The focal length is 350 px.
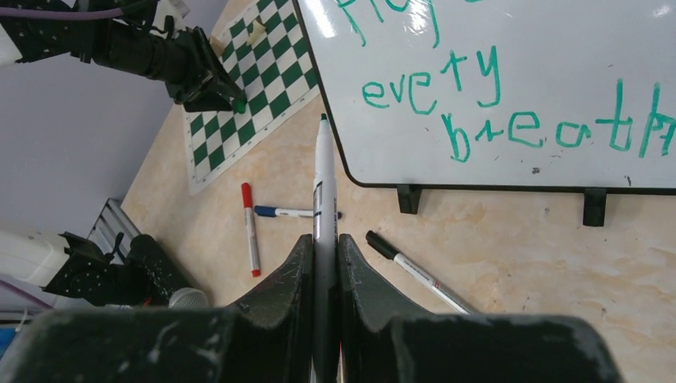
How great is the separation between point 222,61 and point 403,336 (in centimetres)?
72.4

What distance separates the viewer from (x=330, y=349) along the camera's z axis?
3.76 inches

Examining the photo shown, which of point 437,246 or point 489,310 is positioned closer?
point 489,310

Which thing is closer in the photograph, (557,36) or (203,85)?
(557,36)

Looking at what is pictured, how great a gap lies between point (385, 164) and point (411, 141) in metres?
0.04

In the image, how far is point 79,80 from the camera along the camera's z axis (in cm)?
65.6

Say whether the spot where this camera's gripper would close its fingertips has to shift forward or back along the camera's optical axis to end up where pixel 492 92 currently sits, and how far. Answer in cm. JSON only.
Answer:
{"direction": "forward", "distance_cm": 10.8}

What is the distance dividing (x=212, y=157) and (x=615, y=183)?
539 mm

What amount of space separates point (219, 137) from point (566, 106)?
0.51m

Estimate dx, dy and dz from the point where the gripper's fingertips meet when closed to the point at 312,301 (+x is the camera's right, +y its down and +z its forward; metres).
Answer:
(-0.002, 0.004, -0.072)

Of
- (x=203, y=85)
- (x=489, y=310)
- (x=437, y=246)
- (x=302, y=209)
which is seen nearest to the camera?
(x=489, y=310)

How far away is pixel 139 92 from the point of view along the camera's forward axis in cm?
73.5

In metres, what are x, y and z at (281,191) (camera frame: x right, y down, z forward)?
(-0.078, -0.004, 0.472)

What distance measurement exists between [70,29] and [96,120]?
1.284 feet

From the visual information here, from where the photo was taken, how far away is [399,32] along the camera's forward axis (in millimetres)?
267

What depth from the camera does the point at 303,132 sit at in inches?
19.00

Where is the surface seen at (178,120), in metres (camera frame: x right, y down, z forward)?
(-0.325, -0.148, 0.695)

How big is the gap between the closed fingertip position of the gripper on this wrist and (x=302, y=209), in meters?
0.29

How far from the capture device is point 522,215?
0.980 feet

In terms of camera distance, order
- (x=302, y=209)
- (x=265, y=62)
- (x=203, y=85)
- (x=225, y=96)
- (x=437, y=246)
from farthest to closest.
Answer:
(x=265, y=62)
(x=225, y=96)
(x=203, y=85)
(x=302, y=209)
(x=437, y=246)

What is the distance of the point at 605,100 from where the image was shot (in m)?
0.23

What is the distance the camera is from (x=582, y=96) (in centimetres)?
22.9

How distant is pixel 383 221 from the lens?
372 millimetres

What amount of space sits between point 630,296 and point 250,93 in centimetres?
54.5

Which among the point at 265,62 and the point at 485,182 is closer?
the point at 485,182

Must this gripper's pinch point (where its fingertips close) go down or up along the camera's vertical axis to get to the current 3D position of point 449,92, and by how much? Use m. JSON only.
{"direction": "up", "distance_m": 0.101}

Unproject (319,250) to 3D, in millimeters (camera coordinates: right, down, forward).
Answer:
(-7, 19, 119)
